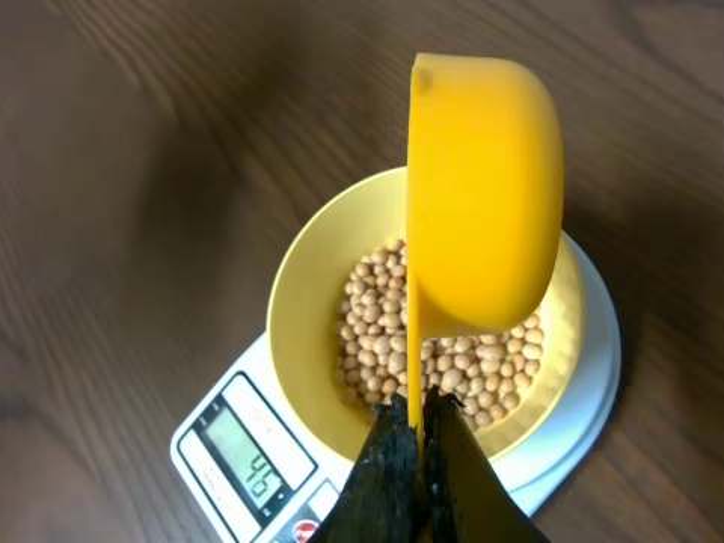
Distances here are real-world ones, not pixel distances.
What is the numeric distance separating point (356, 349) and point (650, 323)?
0.14 meters

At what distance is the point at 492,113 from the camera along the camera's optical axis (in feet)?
0.31

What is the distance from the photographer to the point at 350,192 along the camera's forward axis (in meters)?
0.21

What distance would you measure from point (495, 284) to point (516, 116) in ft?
0.11

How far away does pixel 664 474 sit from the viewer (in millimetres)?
203

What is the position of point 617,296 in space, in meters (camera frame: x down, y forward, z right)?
(0.012, 0.235, 0.128)

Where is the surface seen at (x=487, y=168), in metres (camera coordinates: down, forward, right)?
(-0.020, 0.091, 0.024)

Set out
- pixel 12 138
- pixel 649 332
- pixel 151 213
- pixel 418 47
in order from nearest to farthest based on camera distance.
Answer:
pixel 649 332, pixel 418 47, pixel 151 213, pixel 12 138

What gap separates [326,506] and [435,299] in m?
0.17

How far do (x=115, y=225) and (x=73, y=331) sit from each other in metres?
0.08

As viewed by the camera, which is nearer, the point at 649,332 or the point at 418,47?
the point at 649,332

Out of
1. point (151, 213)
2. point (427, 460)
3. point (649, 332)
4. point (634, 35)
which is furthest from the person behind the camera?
point (151, 213)

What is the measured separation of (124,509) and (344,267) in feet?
0.63

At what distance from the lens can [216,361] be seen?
29.6 cm

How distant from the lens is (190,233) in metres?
0.34

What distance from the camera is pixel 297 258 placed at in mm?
206

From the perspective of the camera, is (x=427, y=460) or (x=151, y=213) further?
(x=151, y=213)

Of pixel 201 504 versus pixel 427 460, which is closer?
pixel 427 460

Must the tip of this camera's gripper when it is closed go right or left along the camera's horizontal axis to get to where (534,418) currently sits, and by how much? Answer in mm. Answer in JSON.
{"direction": "right", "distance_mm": 47}

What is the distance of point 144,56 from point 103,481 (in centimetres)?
33.1

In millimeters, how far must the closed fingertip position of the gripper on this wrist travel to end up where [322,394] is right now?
106

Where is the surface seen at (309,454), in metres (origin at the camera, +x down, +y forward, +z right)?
(0.087, 0.236, -0.024)

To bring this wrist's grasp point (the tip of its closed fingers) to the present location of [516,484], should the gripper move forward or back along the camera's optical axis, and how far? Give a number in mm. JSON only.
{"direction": "forward", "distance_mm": 95}

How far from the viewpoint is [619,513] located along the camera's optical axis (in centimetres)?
20.4

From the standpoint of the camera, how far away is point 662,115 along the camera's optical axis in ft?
0.85

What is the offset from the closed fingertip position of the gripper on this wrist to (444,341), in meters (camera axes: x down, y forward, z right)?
(-0.005, 0.109, 0.027)

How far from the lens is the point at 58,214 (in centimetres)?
38.6
